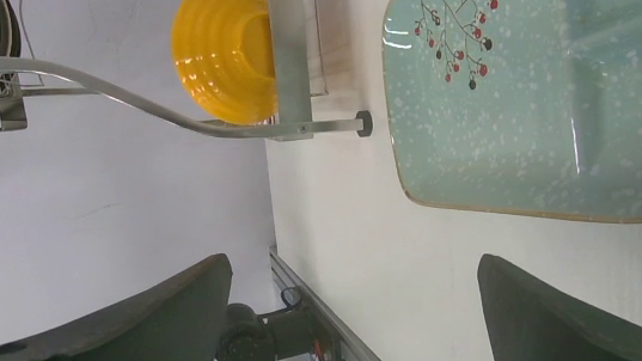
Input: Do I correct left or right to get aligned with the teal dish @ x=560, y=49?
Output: right
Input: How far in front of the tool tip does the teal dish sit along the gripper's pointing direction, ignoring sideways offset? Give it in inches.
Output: 3.8
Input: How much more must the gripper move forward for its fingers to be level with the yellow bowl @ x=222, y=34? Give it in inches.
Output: 10.5
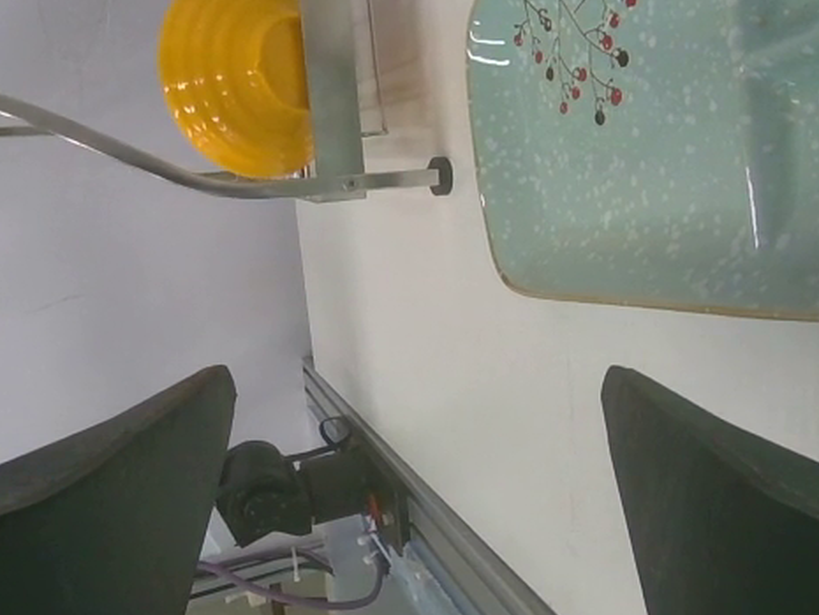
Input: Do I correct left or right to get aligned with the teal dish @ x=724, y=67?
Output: right
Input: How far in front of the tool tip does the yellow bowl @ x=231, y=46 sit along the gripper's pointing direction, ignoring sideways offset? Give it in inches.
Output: 10.5
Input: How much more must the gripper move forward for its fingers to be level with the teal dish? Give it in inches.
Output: 3.9
